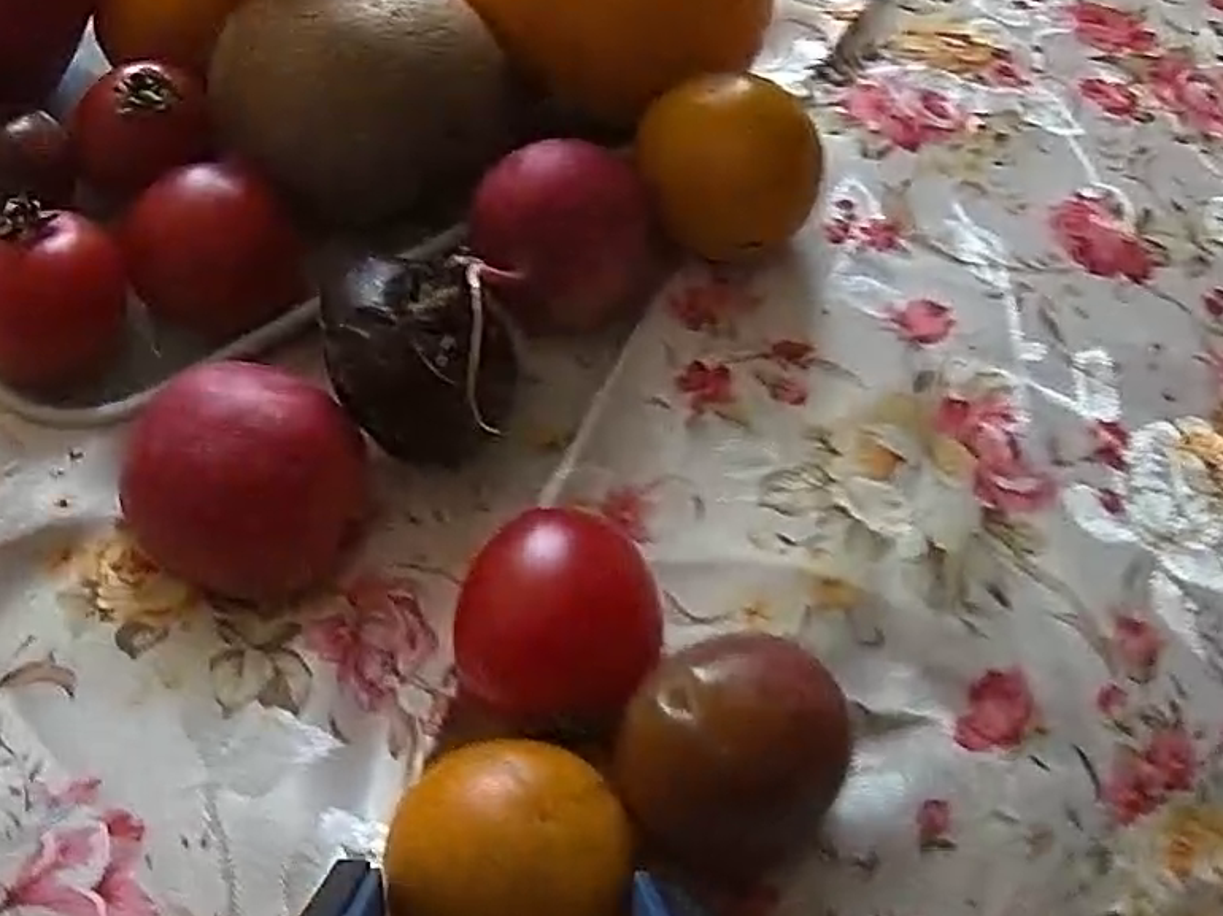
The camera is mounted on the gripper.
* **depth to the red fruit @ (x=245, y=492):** 7 inches.
